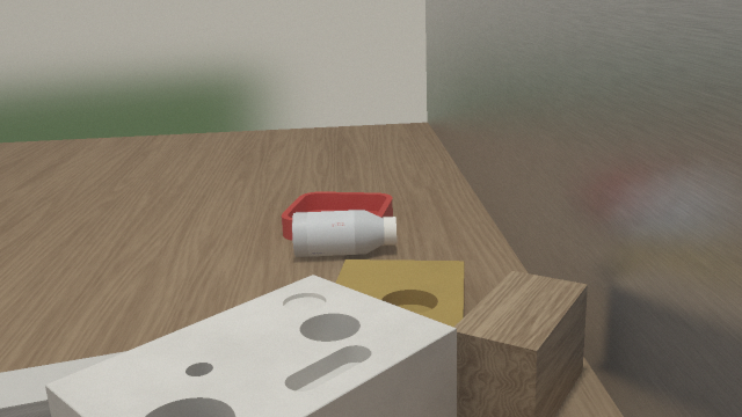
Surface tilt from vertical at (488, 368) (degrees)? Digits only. 0
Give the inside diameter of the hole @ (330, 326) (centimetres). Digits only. 4
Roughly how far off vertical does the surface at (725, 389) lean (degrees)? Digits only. 0
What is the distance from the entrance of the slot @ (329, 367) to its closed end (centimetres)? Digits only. 1
